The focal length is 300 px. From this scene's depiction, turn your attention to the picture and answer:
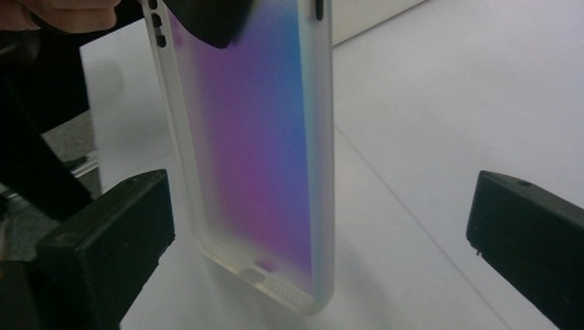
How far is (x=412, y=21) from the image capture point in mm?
290

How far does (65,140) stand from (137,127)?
1.405 metres

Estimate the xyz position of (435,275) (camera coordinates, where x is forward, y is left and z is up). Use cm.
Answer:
(17.3, -8.4, -6.5)

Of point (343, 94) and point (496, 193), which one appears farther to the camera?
point (343, 94)

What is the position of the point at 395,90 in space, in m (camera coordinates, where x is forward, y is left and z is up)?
(0.251, -0.088, 0.063)

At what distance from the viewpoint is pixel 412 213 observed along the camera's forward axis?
7.64 inches

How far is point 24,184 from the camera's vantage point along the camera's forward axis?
36.8 cm

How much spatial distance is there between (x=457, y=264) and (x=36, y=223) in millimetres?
1522

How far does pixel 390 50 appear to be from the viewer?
27.6 cm

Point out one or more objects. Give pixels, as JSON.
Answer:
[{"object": "case", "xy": [255, 150]}]

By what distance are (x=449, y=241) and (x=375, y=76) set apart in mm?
151

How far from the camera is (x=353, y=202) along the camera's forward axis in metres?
0.207

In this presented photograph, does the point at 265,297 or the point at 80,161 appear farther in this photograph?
the point at 80,161

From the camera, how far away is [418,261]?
0.179 meters

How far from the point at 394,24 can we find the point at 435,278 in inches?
9.44

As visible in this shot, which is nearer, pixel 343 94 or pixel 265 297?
pixel 265 297

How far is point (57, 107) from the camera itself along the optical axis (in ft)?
3.589

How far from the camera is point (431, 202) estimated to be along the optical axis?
19.5 cm
